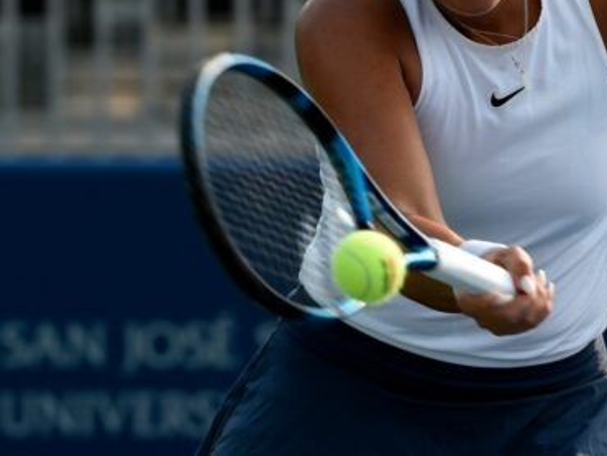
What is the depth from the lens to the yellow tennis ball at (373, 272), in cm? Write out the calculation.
Edges: (330, 268), (407, 268)
Physical size parallel to the image plane ≈ 9.6 cm
Size in the image = 407 − 330 = 77 px
Focal length ≈ 4390 px
Depth = focal length × physical size ÷ size in the image = 4390 × 9.6 ÷ 77 = 547.3 cm
